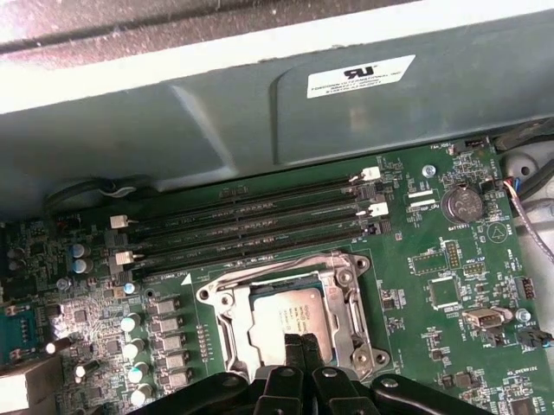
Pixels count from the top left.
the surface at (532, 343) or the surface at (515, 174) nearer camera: The surface at (532, 343)
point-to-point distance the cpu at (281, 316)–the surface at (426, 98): 13 cm
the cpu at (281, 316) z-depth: 19 cm
